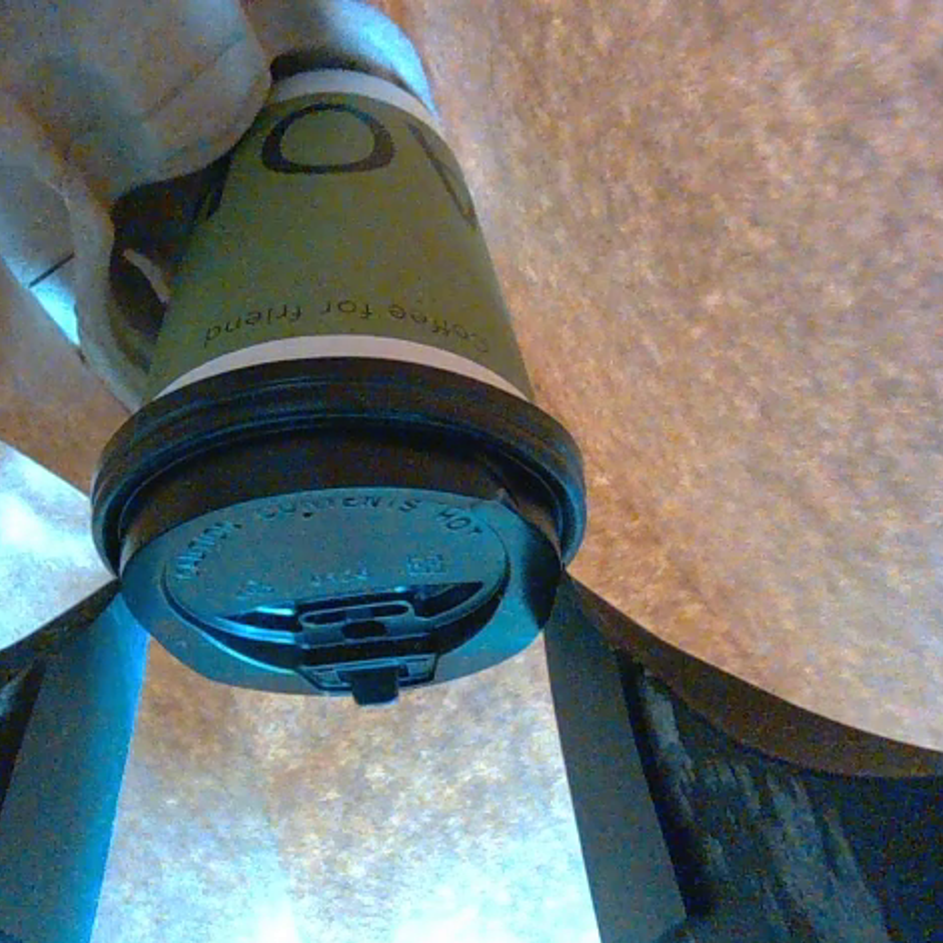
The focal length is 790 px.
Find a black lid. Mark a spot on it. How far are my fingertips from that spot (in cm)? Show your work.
Where the fingertips would meet: at (347, 588), depth ≈ 14.9 cm
Black lid: at (319, 525), depth ≈ 11.4 cm
Ahead = object depth - fingertip depth = 11.4 - 14.9 = -3.5 cm
Right of the fingertips ≈ -0.3 cm
Down from the fingertips ≈ -1.4 cm
Distance = √(ahead² + right² + down²) = √((-3.5)² + (-0.3)² + (-1.4)²) = 3.8 cm
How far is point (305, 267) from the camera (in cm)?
13.3
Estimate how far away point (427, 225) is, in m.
0.148
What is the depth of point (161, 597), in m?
0.124
